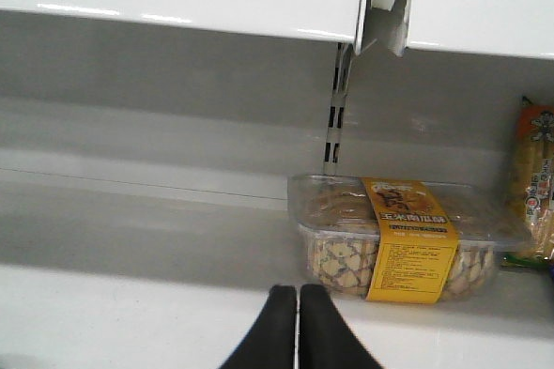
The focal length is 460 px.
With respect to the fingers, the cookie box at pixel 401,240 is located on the right.
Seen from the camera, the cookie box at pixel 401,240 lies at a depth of 436 mm.
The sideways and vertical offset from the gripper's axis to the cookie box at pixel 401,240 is 101 mm to the right and 118 mm down.
